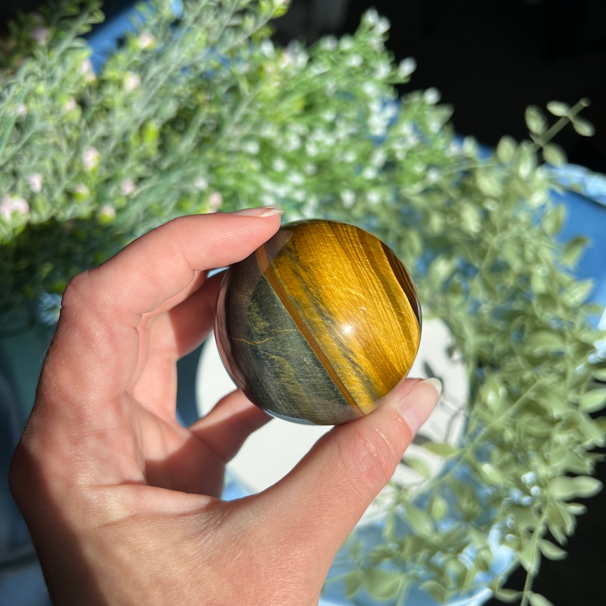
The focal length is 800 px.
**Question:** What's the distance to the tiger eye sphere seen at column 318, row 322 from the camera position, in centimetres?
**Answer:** 21.3 cm.

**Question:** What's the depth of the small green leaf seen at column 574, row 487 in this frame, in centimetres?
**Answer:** 25.6 cm.

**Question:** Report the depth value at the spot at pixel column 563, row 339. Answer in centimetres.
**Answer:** 26.5 cm.

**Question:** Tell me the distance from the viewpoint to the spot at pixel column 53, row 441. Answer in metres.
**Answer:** 0.220 m.

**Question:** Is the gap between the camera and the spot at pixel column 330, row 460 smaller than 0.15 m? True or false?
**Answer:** False.

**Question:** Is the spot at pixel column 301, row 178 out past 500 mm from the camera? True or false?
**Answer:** False.

